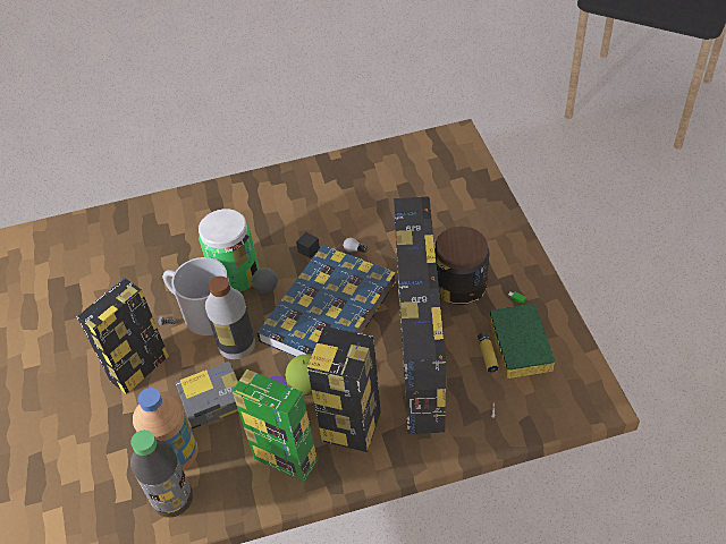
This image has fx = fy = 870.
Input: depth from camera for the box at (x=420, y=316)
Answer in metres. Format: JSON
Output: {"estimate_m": 1.18}
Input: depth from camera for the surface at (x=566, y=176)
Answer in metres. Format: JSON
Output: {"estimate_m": 2.87}
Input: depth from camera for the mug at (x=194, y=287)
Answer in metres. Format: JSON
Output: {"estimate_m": 1.45}
